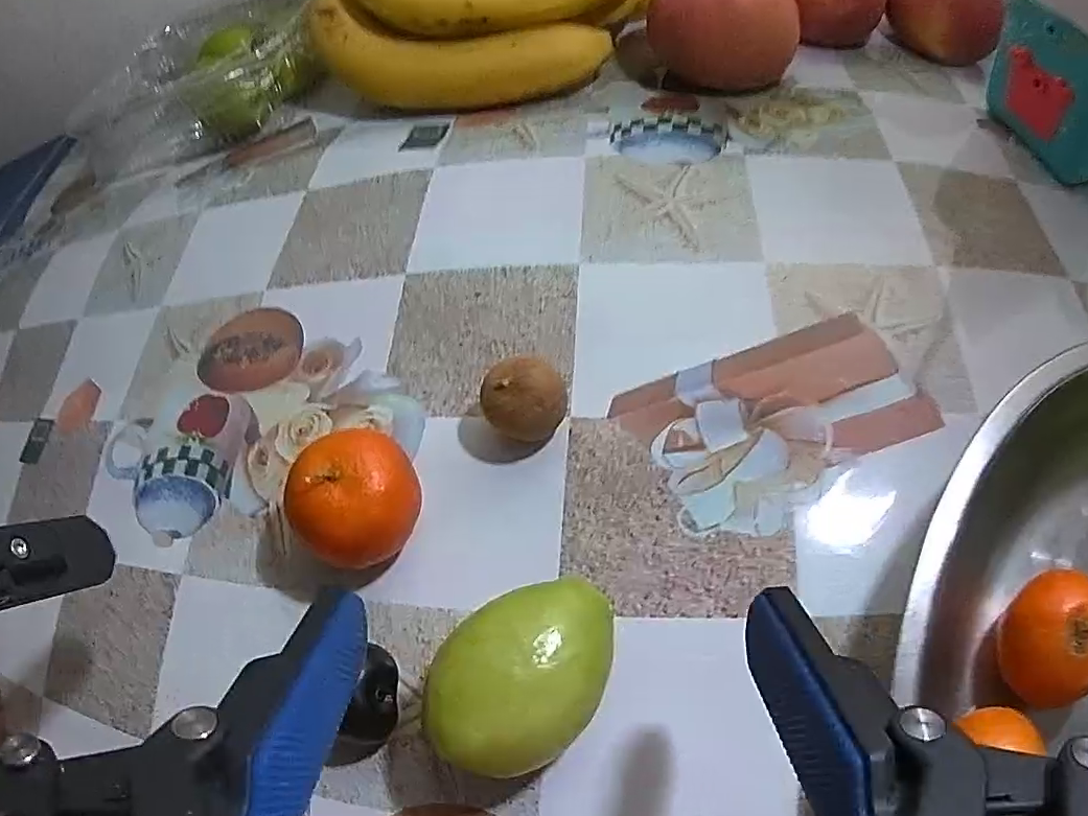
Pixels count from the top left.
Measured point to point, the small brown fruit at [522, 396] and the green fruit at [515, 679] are 7.9 cm apart.
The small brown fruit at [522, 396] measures 2.5 cm across.
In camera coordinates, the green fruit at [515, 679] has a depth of 13.2 cm.
